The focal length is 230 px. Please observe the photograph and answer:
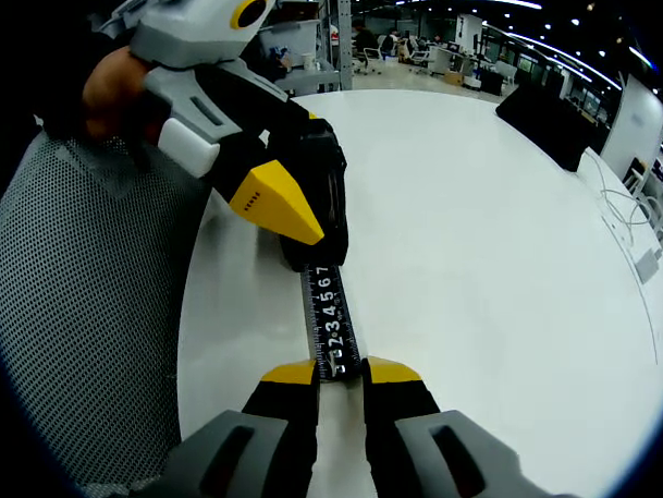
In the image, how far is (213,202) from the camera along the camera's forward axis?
8.67 inches

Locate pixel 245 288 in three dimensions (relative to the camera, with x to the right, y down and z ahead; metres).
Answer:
(-0.062, 0.028, 0.158)

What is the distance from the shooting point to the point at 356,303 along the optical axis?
146 mm

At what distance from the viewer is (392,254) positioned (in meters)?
0.166

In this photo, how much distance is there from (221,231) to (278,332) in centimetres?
11.1

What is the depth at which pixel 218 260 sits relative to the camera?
0.174 meters

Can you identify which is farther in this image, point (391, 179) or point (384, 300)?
point (391, 179)

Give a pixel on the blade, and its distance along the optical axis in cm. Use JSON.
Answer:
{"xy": [328, 316], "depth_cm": 13.0}

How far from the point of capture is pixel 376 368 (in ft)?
0.294

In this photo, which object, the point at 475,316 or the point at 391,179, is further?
the point at 391,179

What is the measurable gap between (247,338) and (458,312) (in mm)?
141

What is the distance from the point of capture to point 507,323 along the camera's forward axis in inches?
4.85

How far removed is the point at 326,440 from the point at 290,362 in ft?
0.174

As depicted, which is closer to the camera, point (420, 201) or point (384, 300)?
point (384, 300)

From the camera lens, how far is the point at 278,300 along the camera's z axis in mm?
151

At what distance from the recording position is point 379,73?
10.492 ft

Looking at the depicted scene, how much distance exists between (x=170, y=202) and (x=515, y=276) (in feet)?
1.054

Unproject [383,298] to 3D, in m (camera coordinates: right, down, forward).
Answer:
(0.034, 0.032, 0.146)
